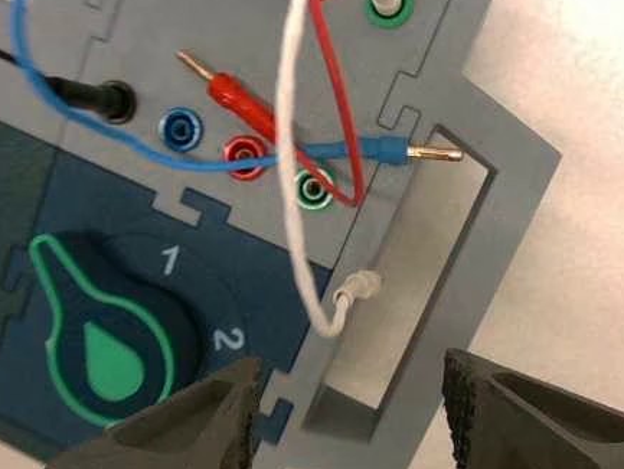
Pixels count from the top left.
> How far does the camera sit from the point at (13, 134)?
~198 millimeters
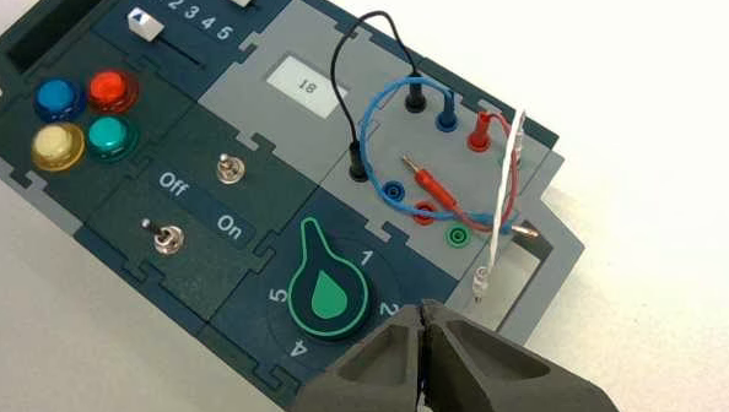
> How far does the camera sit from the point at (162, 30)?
~360 millimeters
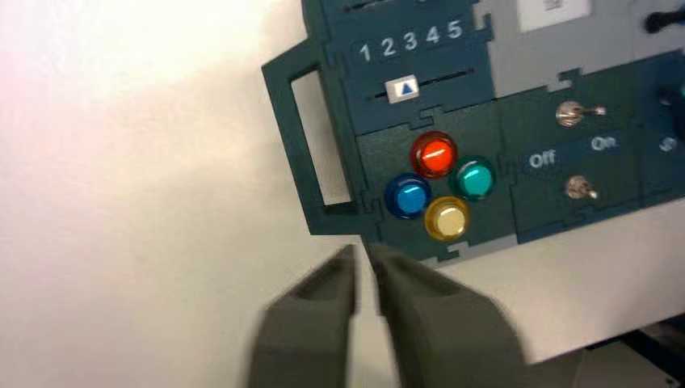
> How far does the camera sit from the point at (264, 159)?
~322 millimeters
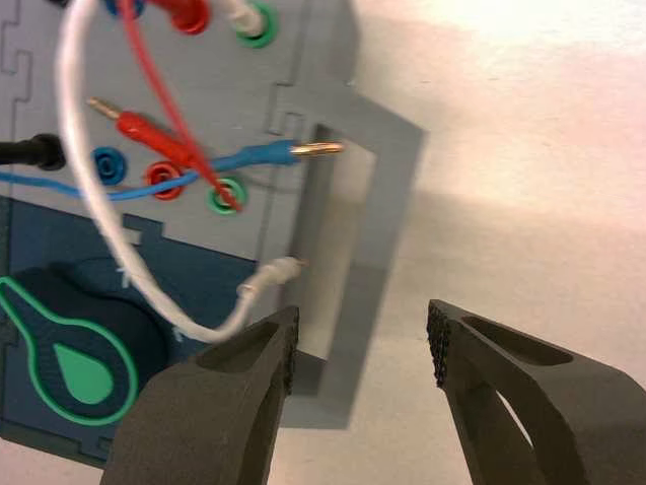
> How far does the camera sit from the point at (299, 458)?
~280 millimeters
